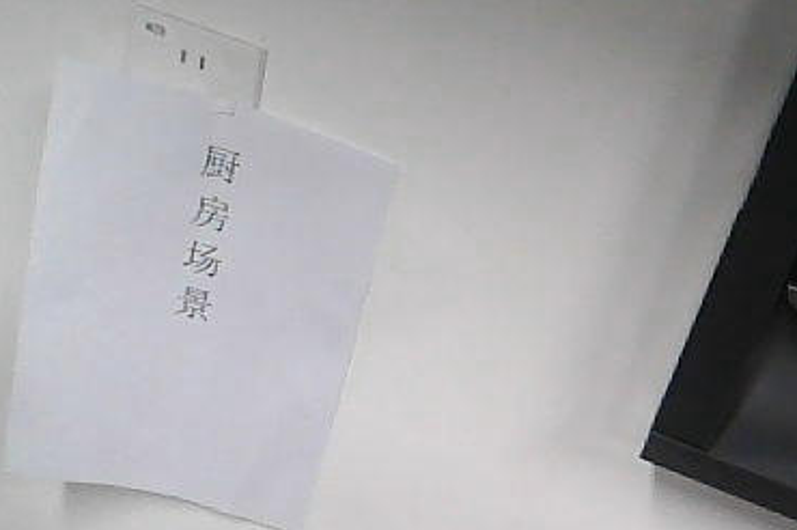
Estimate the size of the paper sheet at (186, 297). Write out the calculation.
Physical size: about 20.4 cm
Edges: (30, 264), (354, 334)
Size in pixels = sqrt((354 - 30)^2 + (334 - 264)^2) = 331 px
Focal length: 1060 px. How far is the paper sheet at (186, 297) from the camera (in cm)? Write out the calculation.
Distance from the camera = focal length * physical size / size in pixels = 1060 * 20.4 / 331 = 65.3 cm
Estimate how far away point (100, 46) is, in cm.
66.9
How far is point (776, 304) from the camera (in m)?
0.553
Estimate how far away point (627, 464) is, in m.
0.694
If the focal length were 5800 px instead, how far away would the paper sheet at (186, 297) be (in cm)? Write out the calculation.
Distance from the camera = focal length * physical size / size in pixels = 5800 * 20.4 / 331 = 357.5 cm
